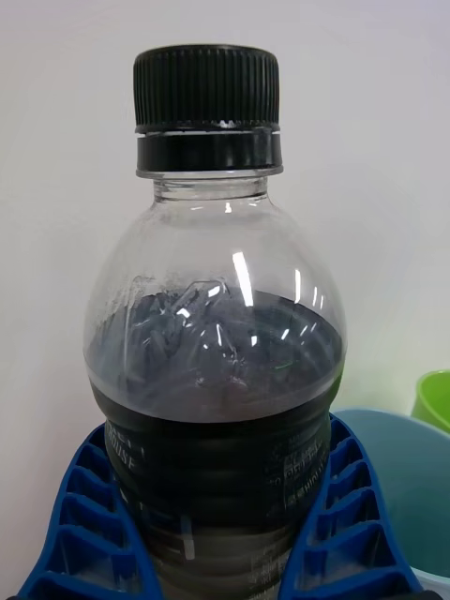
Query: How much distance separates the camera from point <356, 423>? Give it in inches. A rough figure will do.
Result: 14 in.
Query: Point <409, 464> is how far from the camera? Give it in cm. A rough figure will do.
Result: 34 cm.
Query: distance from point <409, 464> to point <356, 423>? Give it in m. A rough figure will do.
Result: 0.06 m.
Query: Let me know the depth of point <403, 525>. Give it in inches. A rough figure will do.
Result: 13 in.
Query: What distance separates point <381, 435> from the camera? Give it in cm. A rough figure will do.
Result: 34 cm.
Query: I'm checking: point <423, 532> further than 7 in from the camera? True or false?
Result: True.
